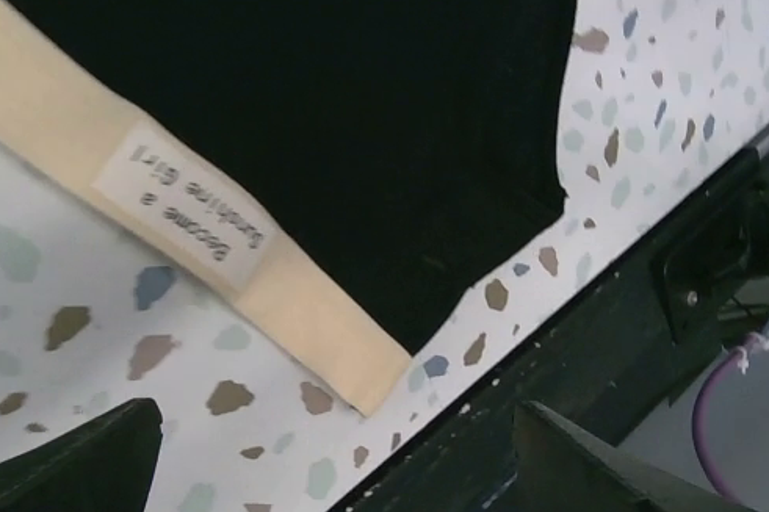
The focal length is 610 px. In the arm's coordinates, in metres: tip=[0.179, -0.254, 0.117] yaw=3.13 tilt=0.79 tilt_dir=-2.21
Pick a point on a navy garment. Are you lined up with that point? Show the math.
Navy garment: at (367, 74)
Where the gripper would land if lowered straight down: (204, 319)
Gap right in the picture ≈ 0.069 m
Gap up in the picture ≈ 0.094 m
Picture right, in the arm's axes = (cos(yaw), sin(yaw)) = (cos(3.13), sin(3.13)) = (-1.000, 0.012)
Picture up, in the arm's axes = (-sin(yaw), cos(yaw)) = (-0.012, -1.000)
Move = gap right * picture right + gap up * picture up = 0.069 * (-1.000, 0.012) + 0.094 * (-0.012, -1.000) = (-0.070, -0.093) m
New position = tip + move = (0.179, -0.254) + (-0.070, -0.093) = (0.109, -0.347) m
Length of the move = sqrt((-0.070)^2 + (-0.093)^2) = 0.116 m
Lined up (within 0.02 m)? 0.116 >= 0.02, so no
